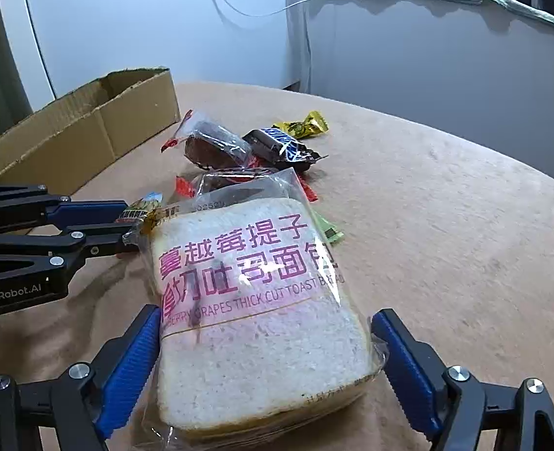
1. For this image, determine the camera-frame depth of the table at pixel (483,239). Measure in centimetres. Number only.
16.6
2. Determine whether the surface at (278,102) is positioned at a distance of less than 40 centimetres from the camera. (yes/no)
Yes
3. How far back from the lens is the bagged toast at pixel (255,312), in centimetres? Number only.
10.4
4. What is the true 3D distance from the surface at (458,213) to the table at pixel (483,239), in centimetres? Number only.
2.7
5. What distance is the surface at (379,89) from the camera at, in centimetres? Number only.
65.9
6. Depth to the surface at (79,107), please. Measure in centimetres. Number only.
33.8
